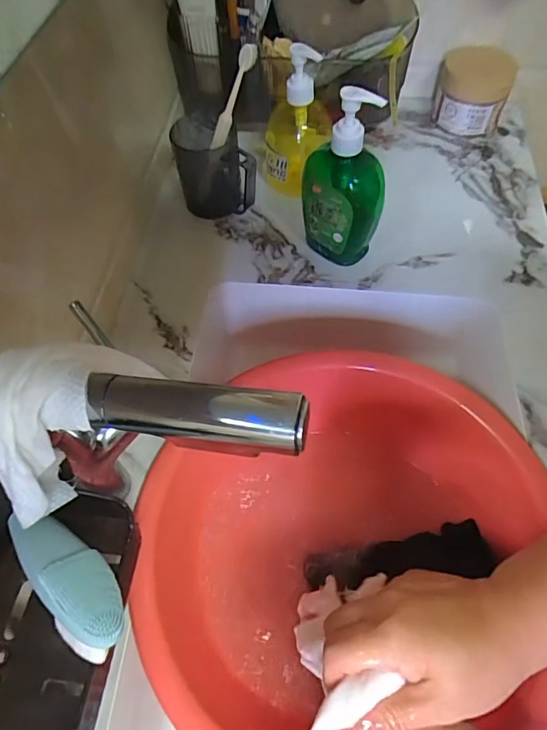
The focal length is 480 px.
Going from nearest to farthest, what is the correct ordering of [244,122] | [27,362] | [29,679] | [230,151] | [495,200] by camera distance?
[27,362] < [29,679] < [230,151] < [495,200] < [244,122]

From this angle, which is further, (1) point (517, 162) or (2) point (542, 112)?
(2) point (542, 112)

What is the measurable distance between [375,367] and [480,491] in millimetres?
158

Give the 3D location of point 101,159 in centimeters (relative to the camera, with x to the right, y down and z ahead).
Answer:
(-21.8, -26.0, 60.6)

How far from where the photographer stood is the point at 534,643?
0.264 m

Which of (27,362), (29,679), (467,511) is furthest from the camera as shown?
(467,511)

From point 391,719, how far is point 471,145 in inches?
27.00

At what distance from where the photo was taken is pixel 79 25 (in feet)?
1.938

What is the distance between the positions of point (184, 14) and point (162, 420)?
0.600m

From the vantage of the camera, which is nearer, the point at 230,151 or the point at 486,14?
the point at 230,151

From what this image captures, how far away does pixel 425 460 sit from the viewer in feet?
1.665

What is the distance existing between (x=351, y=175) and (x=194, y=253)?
21.3 cm

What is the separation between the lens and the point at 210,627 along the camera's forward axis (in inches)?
17.07

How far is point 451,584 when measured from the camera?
30.2 cm

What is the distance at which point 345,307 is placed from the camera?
22.50 inches

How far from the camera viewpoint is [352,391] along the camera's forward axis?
0.503m

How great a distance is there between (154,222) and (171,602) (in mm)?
439

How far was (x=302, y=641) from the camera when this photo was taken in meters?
0.338

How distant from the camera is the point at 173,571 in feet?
1.447

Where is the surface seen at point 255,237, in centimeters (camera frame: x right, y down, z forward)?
(-2.3, -16.2, 60.8)

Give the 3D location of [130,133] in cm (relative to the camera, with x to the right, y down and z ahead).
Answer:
(-21.0, -34.0, 70.3)

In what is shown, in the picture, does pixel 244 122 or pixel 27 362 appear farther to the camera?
pixel 244 122

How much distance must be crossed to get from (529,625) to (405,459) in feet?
0.845
